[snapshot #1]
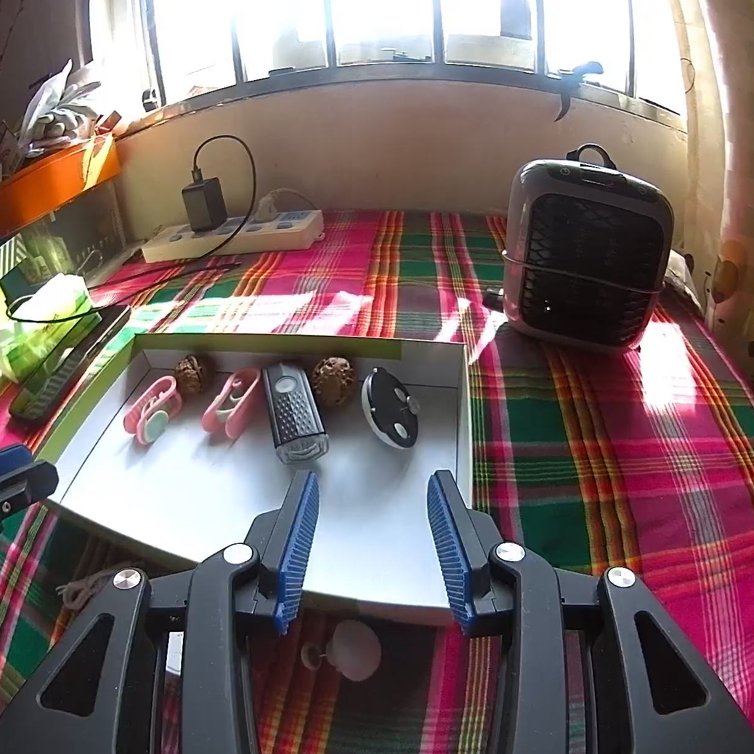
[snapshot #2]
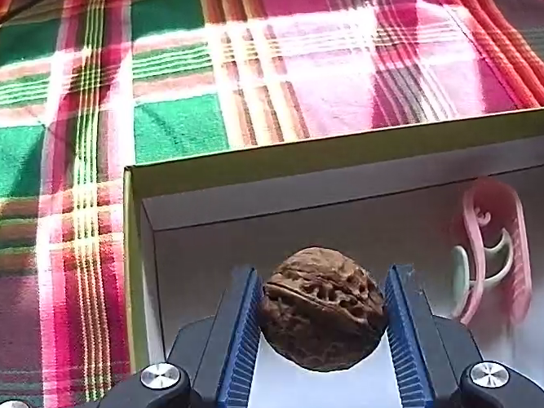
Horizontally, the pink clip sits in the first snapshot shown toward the left.
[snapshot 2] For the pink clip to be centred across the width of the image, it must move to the left.
